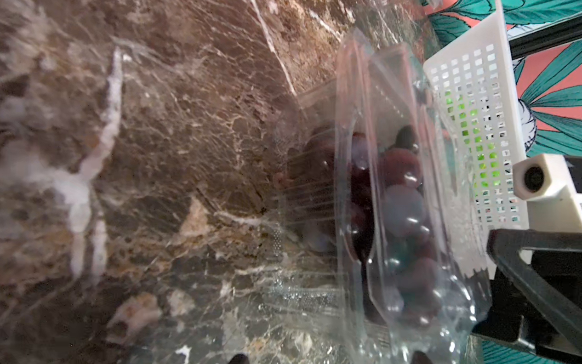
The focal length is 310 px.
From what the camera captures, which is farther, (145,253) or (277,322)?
(277,322)

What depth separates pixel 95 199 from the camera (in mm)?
102

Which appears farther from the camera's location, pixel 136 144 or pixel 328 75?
pixel 328 75

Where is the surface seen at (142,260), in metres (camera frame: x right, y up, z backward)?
(-0.048, -0.025, -0.109)

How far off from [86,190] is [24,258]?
0.072ft

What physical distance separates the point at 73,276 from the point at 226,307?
0.055m

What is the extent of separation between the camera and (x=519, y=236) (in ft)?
0.496

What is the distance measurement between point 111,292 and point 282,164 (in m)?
0.094

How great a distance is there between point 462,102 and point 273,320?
1.133 ft

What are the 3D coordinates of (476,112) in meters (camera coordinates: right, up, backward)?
(0.227, 0.079, -0.355)

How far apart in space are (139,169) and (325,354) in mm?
135

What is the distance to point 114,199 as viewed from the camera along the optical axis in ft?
0.347

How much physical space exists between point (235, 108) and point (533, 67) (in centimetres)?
71.8

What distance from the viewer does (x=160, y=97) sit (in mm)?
122

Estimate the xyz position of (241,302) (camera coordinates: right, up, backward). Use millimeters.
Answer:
(-21, -49, -136)

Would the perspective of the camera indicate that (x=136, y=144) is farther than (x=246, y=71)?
No

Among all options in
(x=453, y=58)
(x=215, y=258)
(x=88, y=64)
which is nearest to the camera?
(x=88, y=64)

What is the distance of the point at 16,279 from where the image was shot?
0.086 metres

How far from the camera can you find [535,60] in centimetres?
59.4

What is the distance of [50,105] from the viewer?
97 mm

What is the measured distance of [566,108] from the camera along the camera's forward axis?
54.7 centimetres

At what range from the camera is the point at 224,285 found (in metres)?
0.131

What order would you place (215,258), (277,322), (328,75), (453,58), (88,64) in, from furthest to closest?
(453,58) > (328,75) > (277,322) > (215,258) > (88,64)
